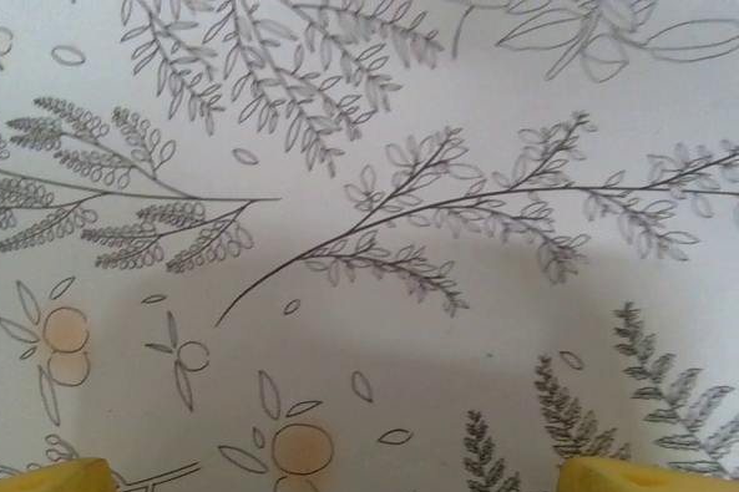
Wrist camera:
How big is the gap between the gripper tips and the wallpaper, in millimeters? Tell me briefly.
Measured at the fingertips, my distance to the wallpaper is 42 millimetres.
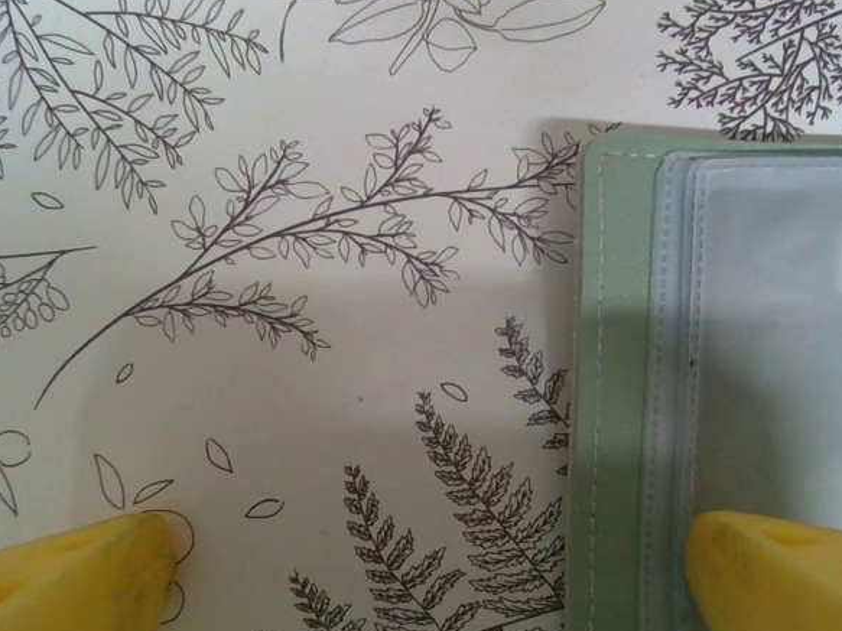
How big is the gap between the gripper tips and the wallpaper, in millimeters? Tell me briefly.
Measured at the fingertips, my distance to the wallpaper is 62 millimetres.
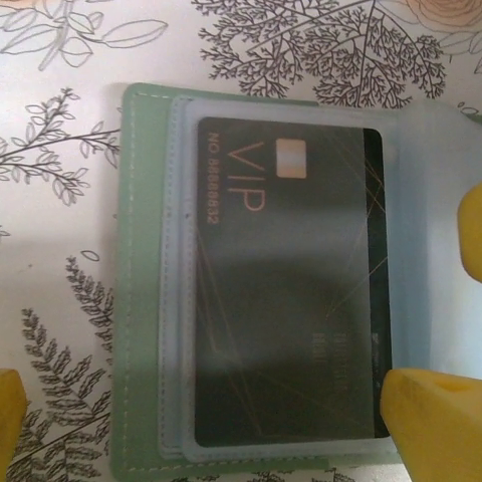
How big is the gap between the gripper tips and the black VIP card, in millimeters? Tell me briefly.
Measured at the fingertips, my distance to the black VIP card is 28 millimetres.
